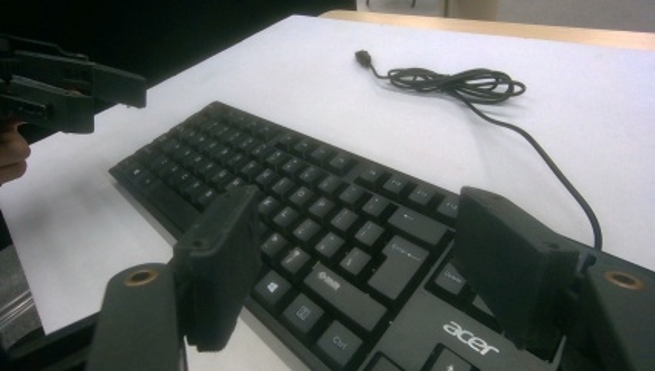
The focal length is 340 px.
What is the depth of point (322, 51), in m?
0.458
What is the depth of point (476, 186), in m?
0.231
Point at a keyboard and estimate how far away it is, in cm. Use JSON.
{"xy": [365, 299], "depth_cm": 16.6}
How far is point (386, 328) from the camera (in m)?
0.157
